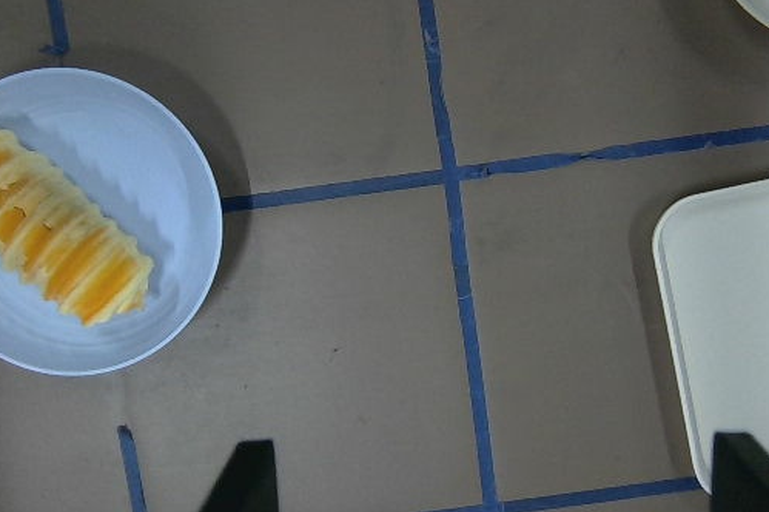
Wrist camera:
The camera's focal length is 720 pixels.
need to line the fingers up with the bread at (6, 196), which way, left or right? Left.
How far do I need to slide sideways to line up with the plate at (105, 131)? 23.4 cm left.
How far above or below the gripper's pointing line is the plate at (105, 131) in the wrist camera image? 6.3 cm up.
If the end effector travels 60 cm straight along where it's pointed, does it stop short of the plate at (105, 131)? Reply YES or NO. NO.
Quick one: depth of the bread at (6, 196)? 44.2 cm.
